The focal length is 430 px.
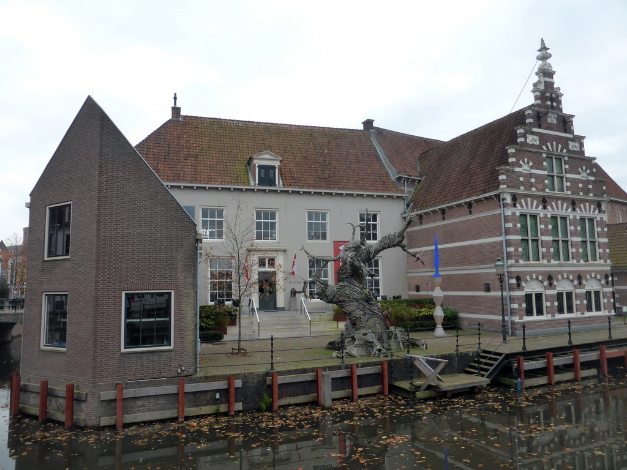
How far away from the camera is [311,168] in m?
25.0

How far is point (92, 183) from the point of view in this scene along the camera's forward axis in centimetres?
1212

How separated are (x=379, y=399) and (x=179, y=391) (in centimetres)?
590

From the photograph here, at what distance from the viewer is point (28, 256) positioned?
43.8ft

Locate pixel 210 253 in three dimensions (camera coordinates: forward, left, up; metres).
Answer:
(20.17, 4.81, -0.84)

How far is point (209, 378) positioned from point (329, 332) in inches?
360

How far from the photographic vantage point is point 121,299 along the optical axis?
11.8m

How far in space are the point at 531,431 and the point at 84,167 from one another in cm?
1366

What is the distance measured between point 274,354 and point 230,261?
23.9 ft

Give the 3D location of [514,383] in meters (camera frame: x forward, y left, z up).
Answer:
(14.48, -6.73, -4.97)

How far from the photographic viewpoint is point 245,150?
2452cm

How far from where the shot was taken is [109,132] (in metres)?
12.3

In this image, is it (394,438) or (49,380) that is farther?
(49,380)

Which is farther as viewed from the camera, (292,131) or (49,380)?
(292,131)

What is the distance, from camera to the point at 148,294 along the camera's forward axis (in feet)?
40.0

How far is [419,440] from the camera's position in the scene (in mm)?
9945

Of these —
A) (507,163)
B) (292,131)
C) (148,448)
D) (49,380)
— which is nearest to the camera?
(148,448)

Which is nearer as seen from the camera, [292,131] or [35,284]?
[35,284]

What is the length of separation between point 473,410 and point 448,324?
9.41 meters

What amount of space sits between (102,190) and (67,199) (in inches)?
64.4

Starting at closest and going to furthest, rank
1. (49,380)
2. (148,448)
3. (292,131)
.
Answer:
(148,448)
(49,380)
(292,131)

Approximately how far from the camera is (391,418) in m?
11.5

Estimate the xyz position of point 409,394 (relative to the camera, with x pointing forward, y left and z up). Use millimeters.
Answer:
(13195, -2939, -4860)
